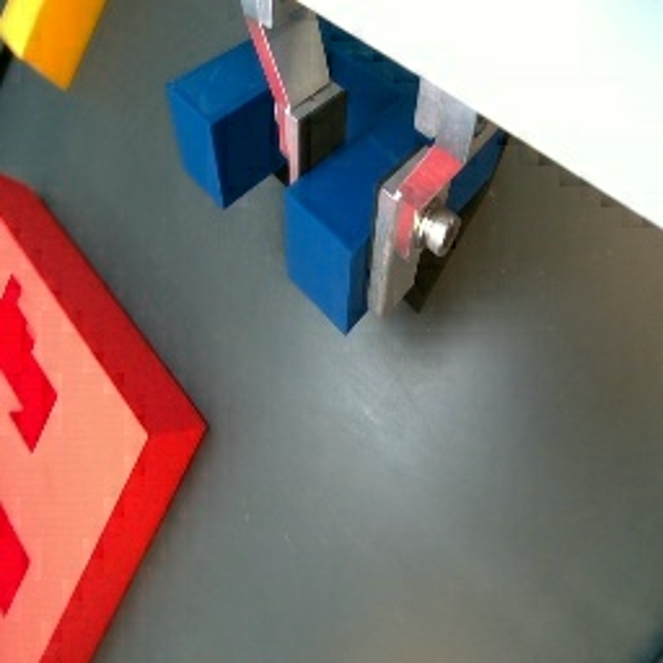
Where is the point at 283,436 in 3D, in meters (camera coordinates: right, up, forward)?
(-0.024, -0.045, 0.240)

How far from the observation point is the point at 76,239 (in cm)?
31.2

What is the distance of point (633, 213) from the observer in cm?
18.4

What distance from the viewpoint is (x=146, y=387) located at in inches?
9.40

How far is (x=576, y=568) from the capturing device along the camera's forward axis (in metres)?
0.183

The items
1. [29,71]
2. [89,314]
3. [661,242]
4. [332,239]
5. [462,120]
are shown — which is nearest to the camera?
[462,120]

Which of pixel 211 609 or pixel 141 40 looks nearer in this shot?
pixel 211 609

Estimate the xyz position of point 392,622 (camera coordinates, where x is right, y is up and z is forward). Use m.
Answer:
(0.036, -0.113, 0.211)

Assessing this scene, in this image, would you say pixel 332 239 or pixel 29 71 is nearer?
pixel 332 239

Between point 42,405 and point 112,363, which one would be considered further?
point 42,405

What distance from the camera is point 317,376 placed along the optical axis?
234mm

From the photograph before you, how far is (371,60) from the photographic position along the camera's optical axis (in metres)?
0.187

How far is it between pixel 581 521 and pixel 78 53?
41.3 cm

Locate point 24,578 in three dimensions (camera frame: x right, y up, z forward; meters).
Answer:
(-0.174, -0.107, 0.234)

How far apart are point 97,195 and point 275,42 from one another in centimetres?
23.9

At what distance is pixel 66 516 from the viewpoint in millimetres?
225

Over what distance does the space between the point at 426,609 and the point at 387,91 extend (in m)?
0.189

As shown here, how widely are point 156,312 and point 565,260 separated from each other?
0.247 meters

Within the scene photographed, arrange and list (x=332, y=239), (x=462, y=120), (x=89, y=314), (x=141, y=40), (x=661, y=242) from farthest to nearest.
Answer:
(x=141, y=40), (x=89, y=314), (x=661, y=242), (x=332, y=239), (x=462, y=120)

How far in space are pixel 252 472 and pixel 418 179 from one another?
0.582 feet

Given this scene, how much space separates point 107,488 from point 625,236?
27.4 cm

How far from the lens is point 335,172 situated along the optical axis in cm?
14.8

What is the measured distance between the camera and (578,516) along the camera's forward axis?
184 millimetres
